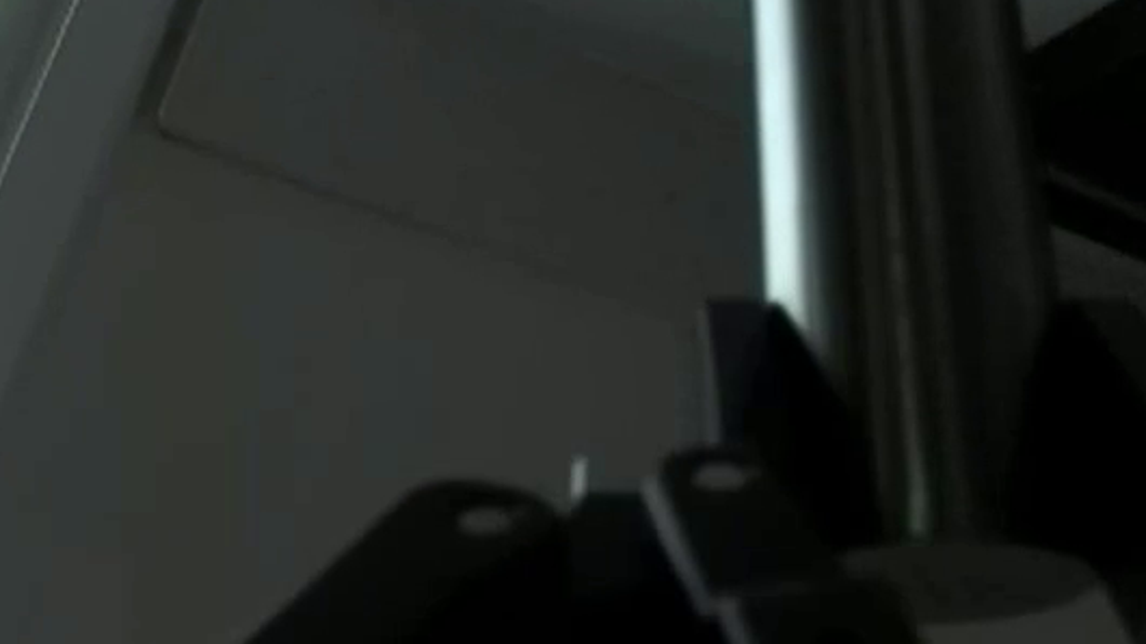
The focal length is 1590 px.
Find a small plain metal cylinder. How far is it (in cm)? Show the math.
Location: (898, 156)
Edges: (765, 249), (1046, 228)
Span in pixels = sqrt((1046 - 765)^2 + (249 - 228)^2) = 282 px
Actual span: about 2.9 cm
Depth = focal length * actual span / span in pixels = 1590 * 2.9 / 282 = 16.4 cm
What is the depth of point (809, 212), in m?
0.169
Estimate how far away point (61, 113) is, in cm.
64.6
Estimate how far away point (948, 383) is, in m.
0.154
